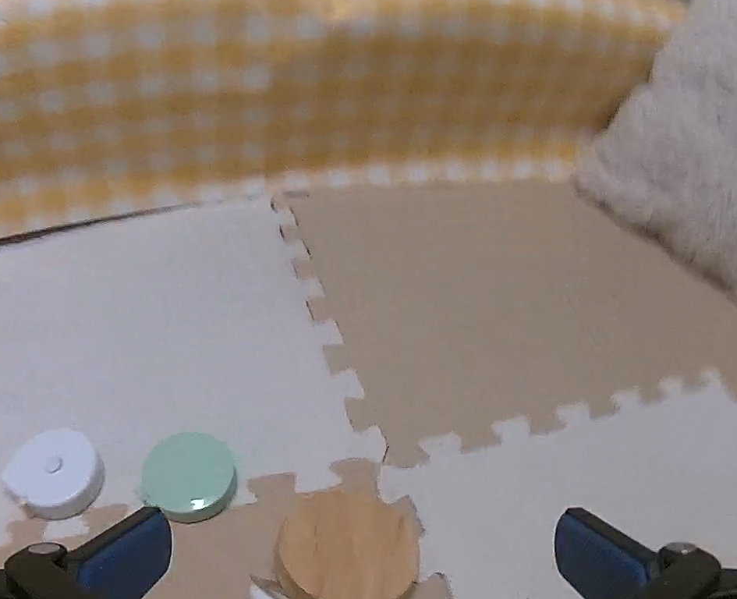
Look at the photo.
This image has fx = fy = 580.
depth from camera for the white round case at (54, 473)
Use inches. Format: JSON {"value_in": 10.6}
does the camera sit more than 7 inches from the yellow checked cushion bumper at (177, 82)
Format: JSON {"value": true}
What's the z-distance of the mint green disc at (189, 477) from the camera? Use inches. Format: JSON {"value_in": 11.1}
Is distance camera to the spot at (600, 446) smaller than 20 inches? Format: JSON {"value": true}
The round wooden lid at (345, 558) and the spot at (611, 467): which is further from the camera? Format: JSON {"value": "spot at (611, 467)"}
